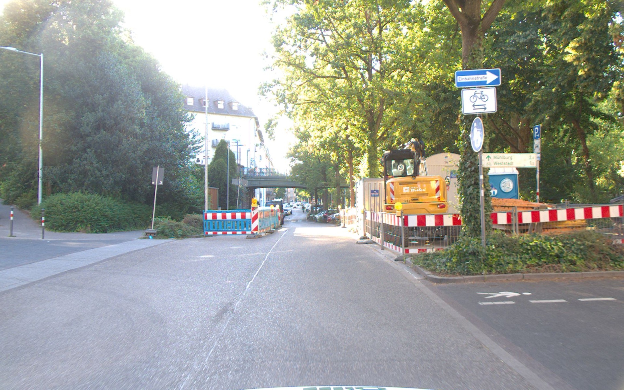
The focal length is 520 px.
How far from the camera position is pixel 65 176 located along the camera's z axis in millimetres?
24477

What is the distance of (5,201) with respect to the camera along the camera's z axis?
3193cm

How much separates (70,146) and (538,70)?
22.5 meters

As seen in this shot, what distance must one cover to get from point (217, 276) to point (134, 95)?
1932 cm

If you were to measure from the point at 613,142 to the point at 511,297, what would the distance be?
5261 centimetres

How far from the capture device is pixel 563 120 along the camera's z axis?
23537 millimetres

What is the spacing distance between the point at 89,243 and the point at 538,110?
20.7 m

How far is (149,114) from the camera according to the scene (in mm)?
27164

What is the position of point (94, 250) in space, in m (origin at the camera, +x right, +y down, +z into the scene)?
(-6.34, 1.57, 14.91)

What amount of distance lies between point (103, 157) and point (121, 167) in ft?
5.88

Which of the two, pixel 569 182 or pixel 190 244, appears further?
pixel 569 182

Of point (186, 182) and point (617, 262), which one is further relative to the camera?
point (186, 182)

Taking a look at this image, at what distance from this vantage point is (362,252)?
45.9ft

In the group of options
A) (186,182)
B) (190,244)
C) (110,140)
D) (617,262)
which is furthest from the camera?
(186,182)

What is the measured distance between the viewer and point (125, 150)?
2501 centimetres

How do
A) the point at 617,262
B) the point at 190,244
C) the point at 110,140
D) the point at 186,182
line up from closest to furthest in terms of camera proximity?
the point at 617,262 → the point at 190,244 → the point at 110,140 → the point at 186,182

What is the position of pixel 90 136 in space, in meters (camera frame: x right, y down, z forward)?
(-11.31, -2.61, 26.15)

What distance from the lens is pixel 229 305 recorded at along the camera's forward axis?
24.1 ft

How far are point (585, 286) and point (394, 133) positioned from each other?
23.0m

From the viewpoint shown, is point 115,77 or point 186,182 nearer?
point 115,77

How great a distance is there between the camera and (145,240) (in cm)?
1867

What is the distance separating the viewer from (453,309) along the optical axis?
7011 mm

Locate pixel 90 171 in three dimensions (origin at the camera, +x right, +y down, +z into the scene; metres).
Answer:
(-10.64, -0.89, 24.62)
